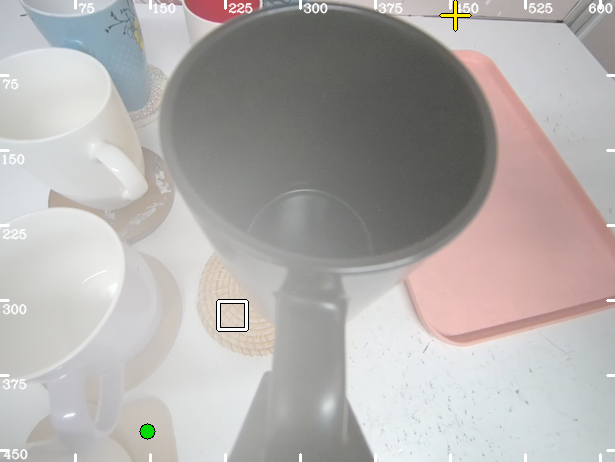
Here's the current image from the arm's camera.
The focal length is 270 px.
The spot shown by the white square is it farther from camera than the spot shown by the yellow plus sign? Nope
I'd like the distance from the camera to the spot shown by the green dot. 7.6 inches
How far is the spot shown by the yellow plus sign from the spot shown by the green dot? 29.7 inches
